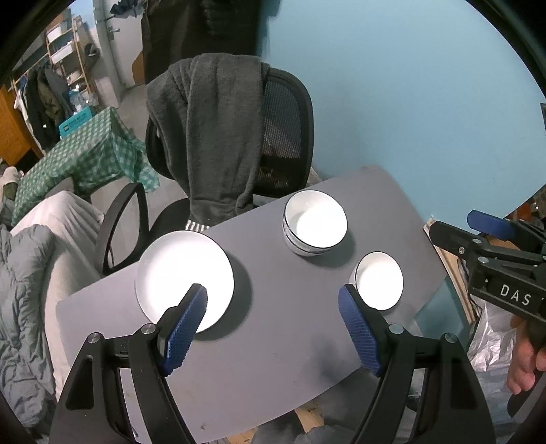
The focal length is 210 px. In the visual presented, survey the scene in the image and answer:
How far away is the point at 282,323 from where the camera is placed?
32.9 cm

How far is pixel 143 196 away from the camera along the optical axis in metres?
0.544

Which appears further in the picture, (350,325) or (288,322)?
(288,322)

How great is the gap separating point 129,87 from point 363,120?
9.003 feet

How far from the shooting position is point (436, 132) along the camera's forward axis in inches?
12.44

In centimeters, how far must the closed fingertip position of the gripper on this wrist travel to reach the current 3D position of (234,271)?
24.0

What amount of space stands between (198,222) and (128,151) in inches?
37.93

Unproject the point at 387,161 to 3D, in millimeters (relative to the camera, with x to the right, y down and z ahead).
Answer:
(318, -189, 490)

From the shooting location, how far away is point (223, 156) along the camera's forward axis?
486mm

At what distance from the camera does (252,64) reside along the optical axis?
0.327 metres

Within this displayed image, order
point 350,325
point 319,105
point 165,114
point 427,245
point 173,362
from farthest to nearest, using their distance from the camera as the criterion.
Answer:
1. point 319,105
2. point 427,245
3. point 165,114
4. point 350,325
5. point 173,362

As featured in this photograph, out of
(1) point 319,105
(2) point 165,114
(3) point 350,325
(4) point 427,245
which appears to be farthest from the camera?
(1) point 319,105

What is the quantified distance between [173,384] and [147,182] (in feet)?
4.101

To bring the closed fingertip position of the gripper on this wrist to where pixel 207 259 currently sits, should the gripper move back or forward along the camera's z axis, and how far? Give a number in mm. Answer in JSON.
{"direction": "forward", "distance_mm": 210}

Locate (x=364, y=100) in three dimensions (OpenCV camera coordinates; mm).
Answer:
(251, -350, 447)

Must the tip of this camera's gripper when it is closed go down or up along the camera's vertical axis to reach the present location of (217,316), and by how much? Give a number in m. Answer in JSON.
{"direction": "down", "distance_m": 0.093}

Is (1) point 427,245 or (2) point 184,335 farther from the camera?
(1) point 427,245

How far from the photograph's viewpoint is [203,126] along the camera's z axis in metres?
0.419

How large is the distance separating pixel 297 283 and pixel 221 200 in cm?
35.6

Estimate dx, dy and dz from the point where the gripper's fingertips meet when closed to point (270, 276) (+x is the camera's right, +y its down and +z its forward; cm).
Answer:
(-0.2, 4.7, 23.2)

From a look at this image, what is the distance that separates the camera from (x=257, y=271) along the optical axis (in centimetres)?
36.3

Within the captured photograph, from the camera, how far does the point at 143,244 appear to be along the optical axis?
0.563m

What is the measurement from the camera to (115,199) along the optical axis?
457 mm

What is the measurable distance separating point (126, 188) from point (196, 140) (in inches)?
10.03

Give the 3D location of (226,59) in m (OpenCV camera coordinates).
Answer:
(-0.094, -0.352, 0.319)

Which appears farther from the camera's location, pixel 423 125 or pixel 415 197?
pixel 415 197

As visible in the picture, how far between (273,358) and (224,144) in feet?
1.511
